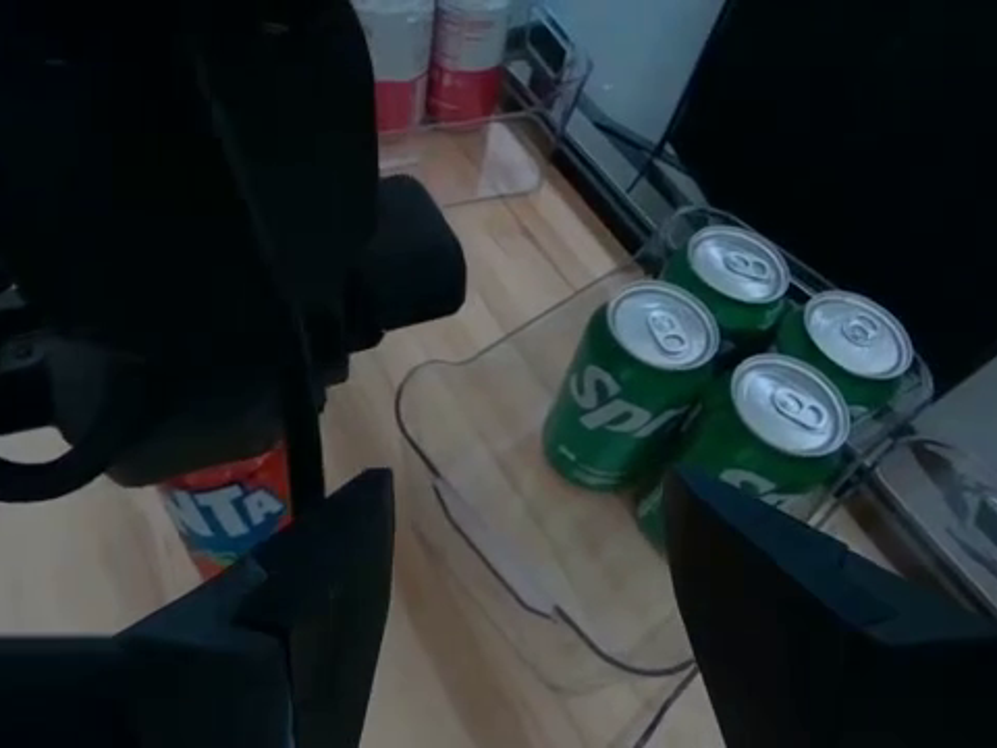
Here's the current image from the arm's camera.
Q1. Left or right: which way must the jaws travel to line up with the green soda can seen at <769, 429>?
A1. right

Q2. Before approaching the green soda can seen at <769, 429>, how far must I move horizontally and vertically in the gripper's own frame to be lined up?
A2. right: 5.1in / down: 2.7in

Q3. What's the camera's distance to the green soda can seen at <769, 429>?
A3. approx. 11.6in

